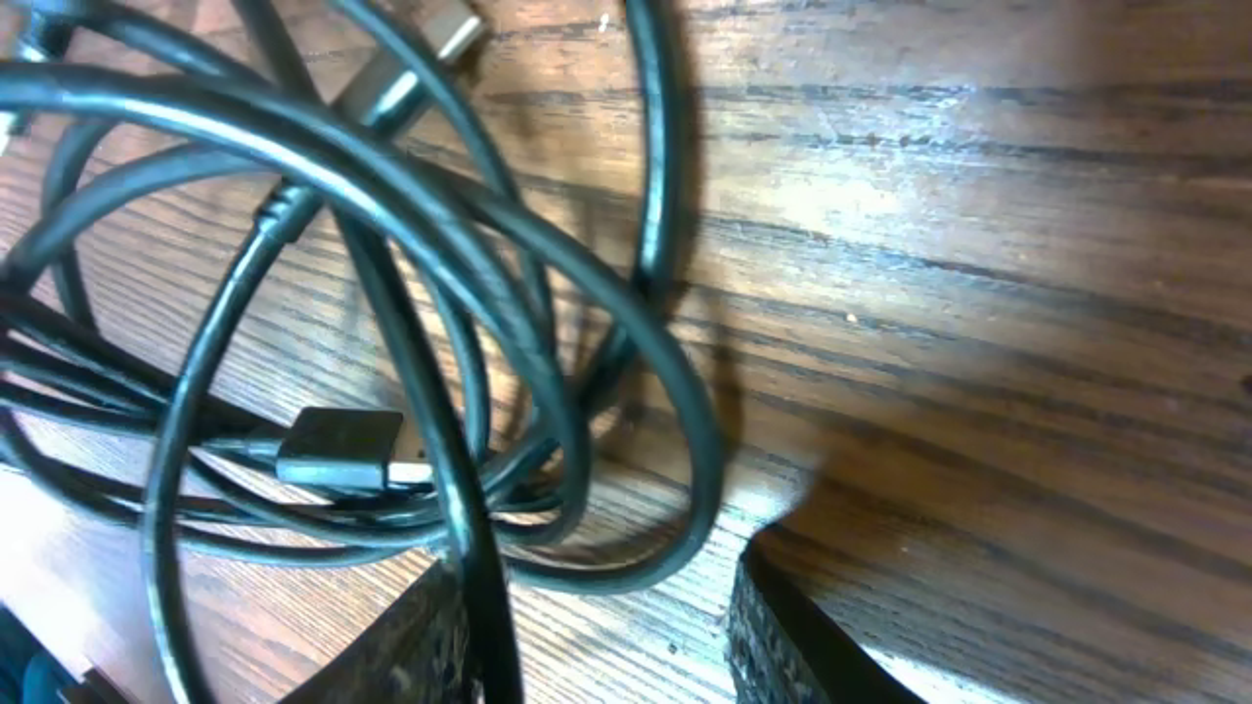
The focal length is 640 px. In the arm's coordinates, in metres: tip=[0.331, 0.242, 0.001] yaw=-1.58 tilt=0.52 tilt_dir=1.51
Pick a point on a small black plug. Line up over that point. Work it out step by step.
Small black plug: at (343, 450)
Going straight down, the gripper lands at: (642, 553)
Offset right in the image ≈ -0.050 m
Offset up in the image ≈ 0.012 m
Image right, in the arm's axes = (cos(yaw), sin(yaw)) = (cos(-1.58), sin(-1.58)) = (-0.009, -1.000)
Image up, in the arm's axes = (-sin(yaw), cos(yaw)) = (1.000, -0.009)
Move = offset right · image right + offset up · image up = -0.050 · (-0.009, -1.000) + 0.012 · (1.000, -0.009) = (0.012, 0.050) m
Goal = tip + move = (0.331, 0.242) + (0.012, 0.050) = (0.343, 0.292) m
Length of the move = √(0.012² + 0.050²) = 0.051 m
Lined up to begin with (within 0.02 m)? 0.051 ≥ 0.02, so no
